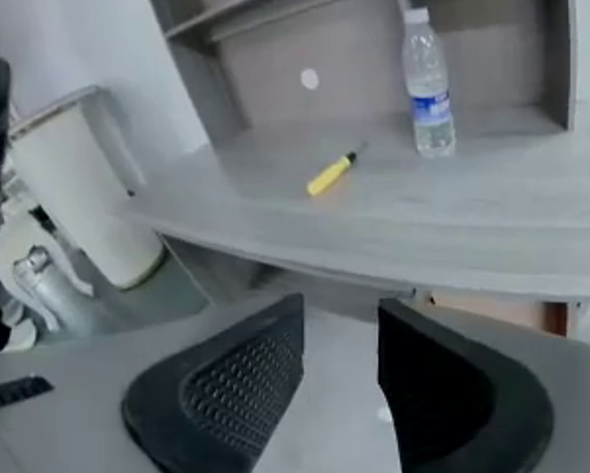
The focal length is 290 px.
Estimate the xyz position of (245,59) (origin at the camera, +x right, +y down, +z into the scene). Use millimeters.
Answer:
(-148, -470, 711)

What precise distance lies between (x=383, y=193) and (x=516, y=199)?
180mm

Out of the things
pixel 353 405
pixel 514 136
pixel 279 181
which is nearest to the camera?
pixel 514 136

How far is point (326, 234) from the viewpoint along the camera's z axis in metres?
0.390

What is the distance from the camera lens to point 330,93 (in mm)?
661

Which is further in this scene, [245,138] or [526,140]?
[245,138]

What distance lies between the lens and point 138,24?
2.655 ft

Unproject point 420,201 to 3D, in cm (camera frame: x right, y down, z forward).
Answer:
(16.4, -4.1, 36.7)

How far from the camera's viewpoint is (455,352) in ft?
0.242

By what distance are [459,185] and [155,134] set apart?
1.251 metres

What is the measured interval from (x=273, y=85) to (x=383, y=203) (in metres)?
0.525

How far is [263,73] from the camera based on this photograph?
0.718m

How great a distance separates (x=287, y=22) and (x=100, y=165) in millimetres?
878

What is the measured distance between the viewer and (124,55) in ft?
3.152

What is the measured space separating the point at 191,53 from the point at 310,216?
2.018 feet

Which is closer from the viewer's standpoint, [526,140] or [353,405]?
[526,140]

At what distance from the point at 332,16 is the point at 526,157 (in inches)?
19.18

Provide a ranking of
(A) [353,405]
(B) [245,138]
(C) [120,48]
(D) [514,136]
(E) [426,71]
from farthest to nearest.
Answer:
(C) [120,48]
(B) [245,138]
(A) [353,405]
(D) [514,136]
(E) [426,71]

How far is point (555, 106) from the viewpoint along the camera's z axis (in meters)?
0.374

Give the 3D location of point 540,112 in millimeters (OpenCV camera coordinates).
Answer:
(449, -202, 398)

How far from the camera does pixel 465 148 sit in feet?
1.353

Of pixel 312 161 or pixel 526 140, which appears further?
pixel 312 161

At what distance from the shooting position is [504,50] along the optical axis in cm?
39.1
